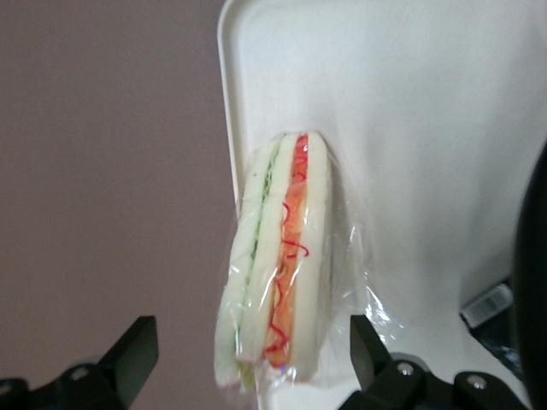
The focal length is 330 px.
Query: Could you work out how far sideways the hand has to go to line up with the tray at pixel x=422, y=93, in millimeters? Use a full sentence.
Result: To line the gripper up with the tray at pixel x=422, y=93, it needs to move 98 mm right.
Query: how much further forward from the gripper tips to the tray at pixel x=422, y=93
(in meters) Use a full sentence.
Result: The axial distance from the jaws to the tray at pixel x=422, y=93 is 0.06 m.
